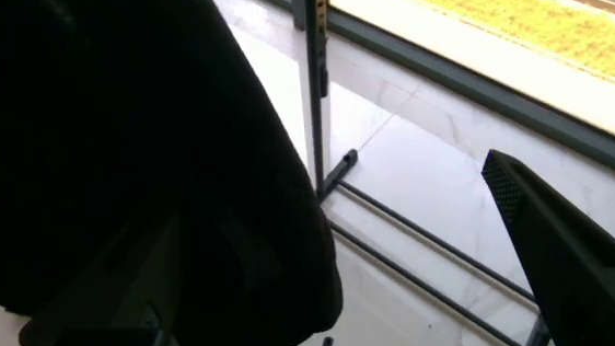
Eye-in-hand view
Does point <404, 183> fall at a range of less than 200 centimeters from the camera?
yes
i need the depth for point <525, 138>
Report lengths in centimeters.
roughly 87.9 centimeters
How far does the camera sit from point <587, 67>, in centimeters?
roughly 213.9 centimeters
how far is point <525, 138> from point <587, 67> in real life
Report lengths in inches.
roughly 72.8 inches
